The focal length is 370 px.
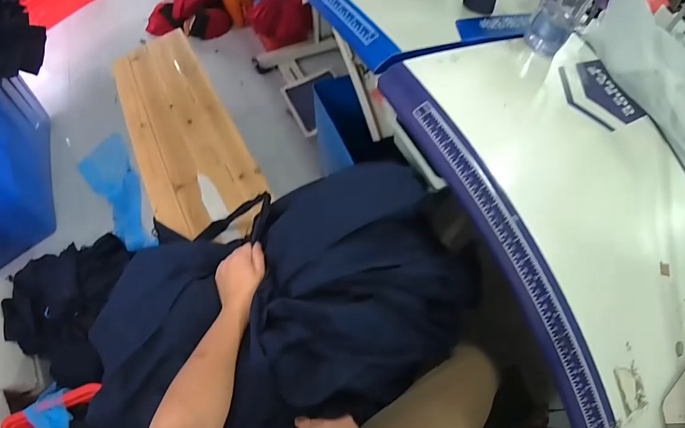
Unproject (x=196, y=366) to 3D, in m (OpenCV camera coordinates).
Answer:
(-0.162, 0.167, 0.366)

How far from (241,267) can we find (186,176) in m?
0.345

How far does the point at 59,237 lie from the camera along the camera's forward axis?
1.122 metres

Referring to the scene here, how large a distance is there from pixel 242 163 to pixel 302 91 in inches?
29.65

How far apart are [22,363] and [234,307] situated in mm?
977

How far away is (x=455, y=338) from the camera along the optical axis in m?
0.540

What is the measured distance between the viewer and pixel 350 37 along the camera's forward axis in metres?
0.575

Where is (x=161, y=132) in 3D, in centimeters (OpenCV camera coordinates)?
(-41.6, -20.3, 78.8)

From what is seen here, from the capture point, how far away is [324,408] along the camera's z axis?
444 mm

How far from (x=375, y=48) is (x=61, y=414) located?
3.404 feet

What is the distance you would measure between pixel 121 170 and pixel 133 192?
117 mm

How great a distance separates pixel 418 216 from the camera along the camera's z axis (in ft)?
1.539

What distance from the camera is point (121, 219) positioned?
46.79 inches

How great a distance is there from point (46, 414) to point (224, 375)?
69.9 centimetres

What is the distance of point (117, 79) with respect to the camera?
884 mm

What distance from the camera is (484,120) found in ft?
1.699

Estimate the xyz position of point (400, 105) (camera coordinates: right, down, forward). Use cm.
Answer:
(8.3, -15.5, 51.2)

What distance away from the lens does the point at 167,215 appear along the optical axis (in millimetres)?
691
